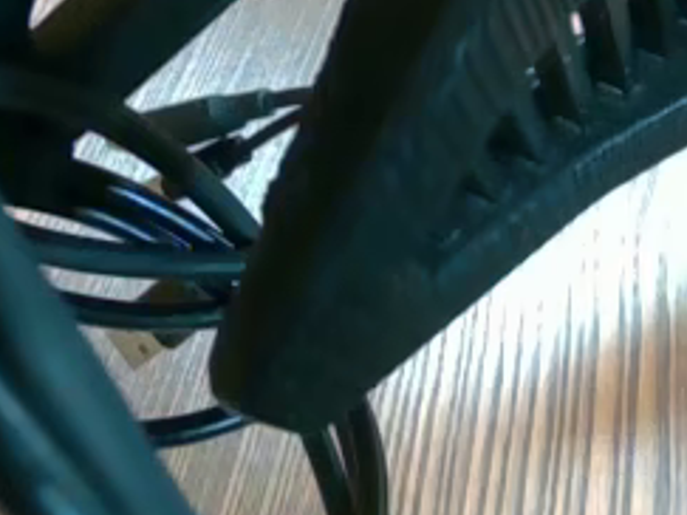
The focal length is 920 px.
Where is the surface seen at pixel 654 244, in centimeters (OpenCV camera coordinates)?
(14.8, -0.6, 43.0)

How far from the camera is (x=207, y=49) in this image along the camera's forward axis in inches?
13.93

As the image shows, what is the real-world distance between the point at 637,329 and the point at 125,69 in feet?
1.127

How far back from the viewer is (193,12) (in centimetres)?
10.2

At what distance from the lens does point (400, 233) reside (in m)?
0.067

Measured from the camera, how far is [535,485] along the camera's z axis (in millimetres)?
344

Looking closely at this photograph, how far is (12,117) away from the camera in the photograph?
0.088m

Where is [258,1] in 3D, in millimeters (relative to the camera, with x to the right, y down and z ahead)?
(-34, -104, 374)

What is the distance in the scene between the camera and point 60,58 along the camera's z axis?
0.096 meters

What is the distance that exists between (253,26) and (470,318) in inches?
5.67

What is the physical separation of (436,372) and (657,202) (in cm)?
17.1

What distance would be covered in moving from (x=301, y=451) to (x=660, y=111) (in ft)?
0.787

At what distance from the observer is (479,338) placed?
358mm

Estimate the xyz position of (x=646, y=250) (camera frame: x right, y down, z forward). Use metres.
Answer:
(0.142, -0.003, 0.425)

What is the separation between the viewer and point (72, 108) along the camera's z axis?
0.092m

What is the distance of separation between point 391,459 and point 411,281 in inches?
10.05

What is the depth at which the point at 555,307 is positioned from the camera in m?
0.384
